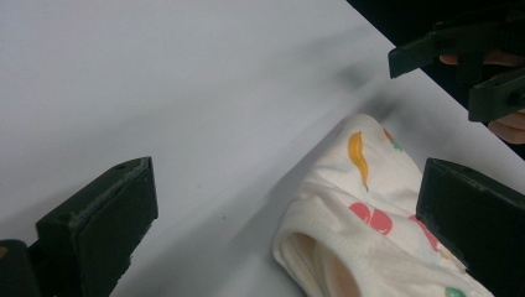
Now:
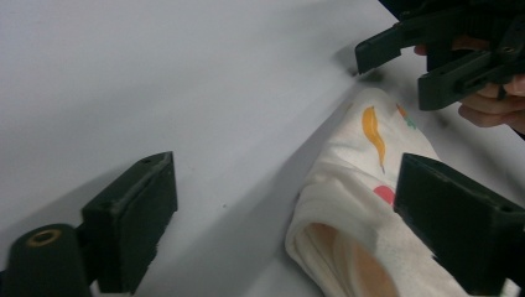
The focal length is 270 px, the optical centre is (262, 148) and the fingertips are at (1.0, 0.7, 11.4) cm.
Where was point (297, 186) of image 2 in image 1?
[287, 202]
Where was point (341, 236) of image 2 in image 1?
[318, 245]
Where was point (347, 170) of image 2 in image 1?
[327, 189]
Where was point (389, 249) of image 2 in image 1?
[356, 256]
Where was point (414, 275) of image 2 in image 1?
[376, 278]
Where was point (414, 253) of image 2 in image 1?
[377, 259]
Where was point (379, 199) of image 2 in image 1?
[353, 215]
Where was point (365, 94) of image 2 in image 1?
[355, 120]
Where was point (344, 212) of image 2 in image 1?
[321, 224]
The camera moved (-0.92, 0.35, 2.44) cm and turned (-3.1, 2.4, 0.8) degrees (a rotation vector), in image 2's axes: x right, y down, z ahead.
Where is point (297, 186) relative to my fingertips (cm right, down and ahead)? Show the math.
In image 1: (287, 202)
Lens distortion: small
Without the rotation = (287, 202) rotated by (3.1, -2.4, -0.8) degrees = (276, 187)
Shift in x = 276 - 297 = -21 px
Pixels from centre = 276 - 262 = 14 px
Depth = (focal length * move right - pixels from centre * move ahead) / shift = (270 * (-0.92) - 14 * 2.44) / (-21) = (-248.4 - 34.16) / (-21) = -282.56 / (-21) = 13.5 cm
Right of the camera = (x - centre x) * depth / focal length = (297 - 262) * 13.5 / 270 = 1.8 cm
Down from the camera = (y - centre y) * depth / focal length = (186 - 148) * 13.5 / 270 = 1.9 cm
Offset = (right, down, depth) - fingertips = (1.8, 1.9, 13.5) - (1.0, 0.7, 11.4) = (0.8, 1.2, 2.1) cm
Between the fingers? no
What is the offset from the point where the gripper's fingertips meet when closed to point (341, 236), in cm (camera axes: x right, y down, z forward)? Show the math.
In image 1: (318, 245)
Lens distortion: small
Without the rotation = (318, 245) rotated by (3.1, -2.4, -0.8) degrees = (307, 227)
Shift in x = 307 - 341 = -34 px
Pixels from centre = 307 - 262 = 45 px
Depth = (focal length * move right - pixels from centre * move ahead) / shift = (270 * (-0.92) - 45 * 2.44) / (-34) = (-248.4 - 109.8) / (-34) = -358.2 / (-34) = 10.5 cm
Right of the camera = (x - centre x) * depth / focal length = (341 - 262) * 10.5 / 270 = 3.1 cm
Down from the camera = (y - centre y) * depth / focal length = (236 - 148) * 10.5 / 270 = 3.4 cm
Offset = (right, down, depth) - fingertips = (3.1, 3.4, 10.5) - (1.0, 0.7, 11.4) = (2.1, 2.7, -0.9) cm
Between the fingers? no
